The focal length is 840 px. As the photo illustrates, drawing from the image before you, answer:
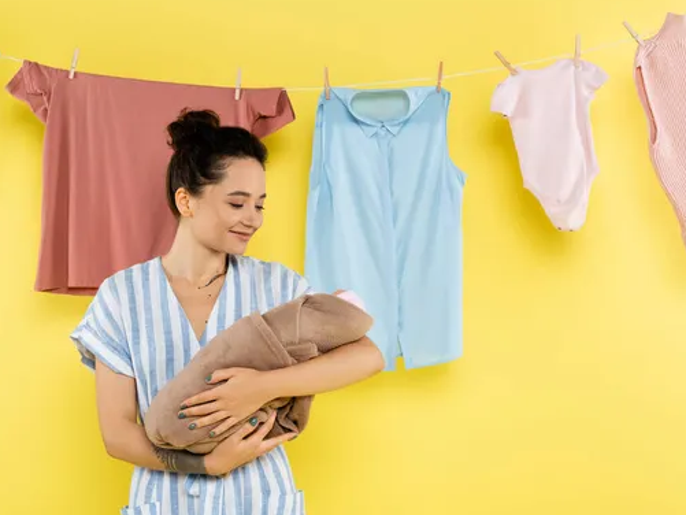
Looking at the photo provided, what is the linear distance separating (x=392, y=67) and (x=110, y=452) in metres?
1.46

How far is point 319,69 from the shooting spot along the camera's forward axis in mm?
2415

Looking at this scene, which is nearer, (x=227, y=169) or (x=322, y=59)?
(x=227, y=169)

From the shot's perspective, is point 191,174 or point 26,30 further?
point 26,30

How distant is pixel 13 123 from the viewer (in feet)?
7.33

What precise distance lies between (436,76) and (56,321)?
125 centimetres

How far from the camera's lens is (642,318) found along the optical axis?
7.81ft

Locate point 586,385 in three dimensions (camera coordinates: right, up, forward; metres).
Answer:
(0.68, -0.36, 2.37)

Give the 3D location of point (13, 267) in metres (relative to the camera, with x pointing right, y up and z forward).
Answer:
(-0.87, -0.03, 2.20)

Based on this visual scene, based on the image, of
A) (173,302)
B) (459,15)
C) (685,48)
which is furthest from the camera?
(459,15)

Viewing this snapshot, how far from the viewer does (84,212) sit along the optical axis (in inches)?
82.5

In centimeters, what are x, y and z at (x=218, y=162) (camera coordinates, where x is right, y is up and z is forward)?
(-23, 17, 152)

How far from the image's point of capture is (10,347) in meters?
2.18

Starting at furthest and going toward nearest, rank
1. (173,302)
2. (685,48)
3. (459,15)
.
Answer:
(459,15) → (685,48) → (173,302)

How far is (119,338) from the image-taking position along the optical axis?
57.0 inches

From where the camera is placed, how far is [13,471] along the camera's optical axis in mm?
2151

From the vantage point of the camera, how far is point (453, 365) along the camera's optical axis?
238 cm

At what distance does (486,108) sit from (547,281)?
52cm

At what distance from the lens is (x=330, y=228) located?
88.3 inches

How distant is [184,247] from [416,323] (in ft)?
2.79

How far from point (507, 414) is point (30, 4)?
5.68 feet

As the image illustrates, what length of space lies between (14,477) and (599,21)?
2.04 m
